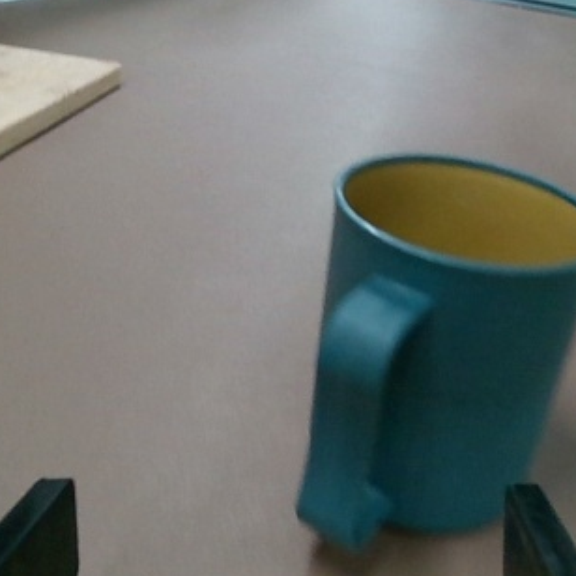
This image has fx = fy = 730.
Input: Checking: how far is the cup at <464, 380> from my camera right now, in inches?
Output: 7.5in.
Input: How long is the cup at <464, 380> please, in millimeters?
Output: 115mm.
